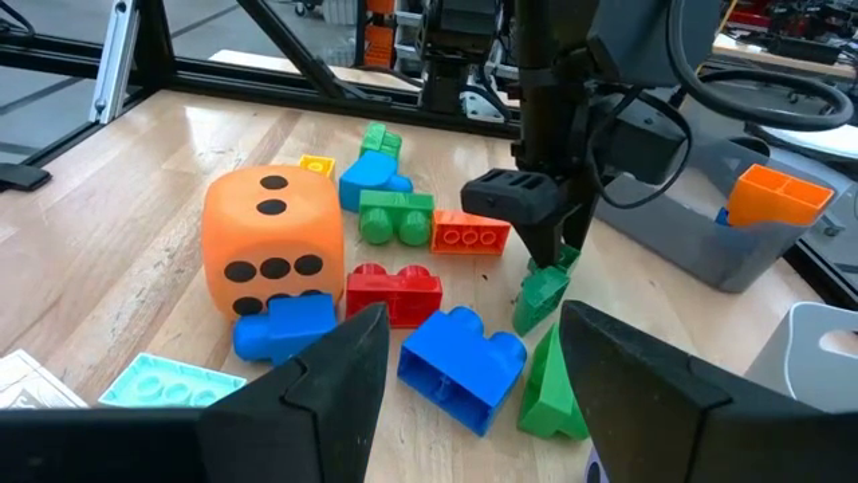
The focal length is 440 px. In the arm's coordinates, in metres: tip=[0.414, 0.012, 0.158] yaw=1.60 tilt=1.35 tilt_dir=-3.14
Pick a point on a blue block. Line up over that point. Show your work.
Blue block: at (460, 358)
Spot straight below the gripper: below the image
Gap right in the image ≈ 0.021 m
Gap up in the image ≈ 0.092 m
Image right, in the arm's axes = (cos(yaw), sin(yaw)) = (cos(1.60), sin(1.60)) = (-0.029, 1.000)
Image up, in the arm's axes = (-sin(yaw), cos(yaw)) = (-1.000, -0.029)
Move = gap right × image right + gap up × image up = 0.021 × (-0.029, 1.000) + 0.092 × (-1.000, -0.029) = (-0.093, 0.018) m
Target = tip + move = (0.414, 0.012) + (-0.093, 0.018) = (0.321, 0.030) m
Length of the move = √((-0.093)² + 0.018²) = 0.095 m
Lined up already (within 0.02 m)? 0.095 ≥ 0.02, so no
